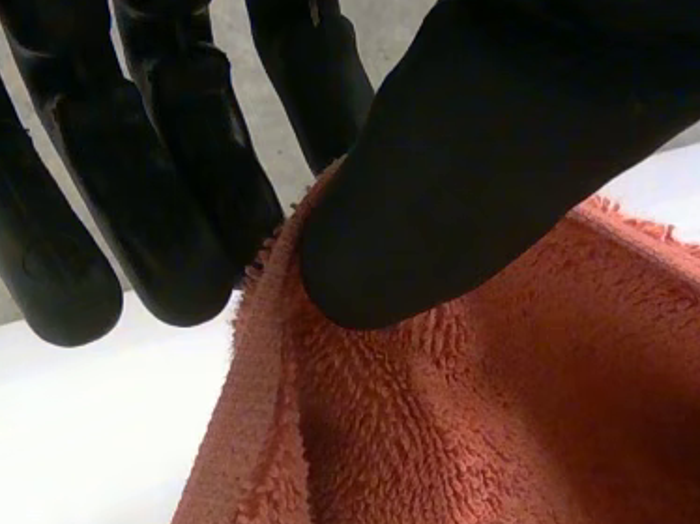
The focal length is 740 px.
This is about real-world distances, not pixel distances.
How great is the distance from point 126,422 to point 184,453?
0.06m

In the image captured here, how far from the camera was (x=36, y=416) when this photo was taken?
0.40 m

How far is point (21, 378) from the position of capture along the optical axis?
1.543 feet

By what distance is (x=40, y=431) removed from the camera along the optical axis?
38.2 centimetres

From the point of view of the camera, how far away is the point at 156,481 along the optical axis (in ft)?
1.02

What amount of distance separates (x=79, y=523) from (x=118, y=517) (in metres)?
0.02

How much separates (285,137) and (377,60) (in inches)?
4.22

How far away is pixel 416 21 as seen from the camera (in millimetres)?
689

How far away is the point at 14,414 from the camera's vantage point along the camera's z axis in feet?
1.35

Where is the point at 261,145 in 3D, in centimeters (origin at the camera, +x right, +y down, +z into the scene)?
(-8.0, -10.3, 66.1)

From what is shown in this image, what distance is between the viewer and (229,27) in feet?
2.07

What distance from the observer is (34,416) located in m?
0.40

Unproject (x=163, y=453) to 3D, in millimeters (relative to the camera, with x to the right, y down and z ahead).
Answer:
(-88, 91, 334)

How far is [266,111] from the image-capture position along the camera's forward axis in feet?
2.15

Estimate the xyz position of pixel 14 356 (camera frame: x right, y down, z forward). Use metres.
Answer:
(-0.250, 0.069, 0.519)
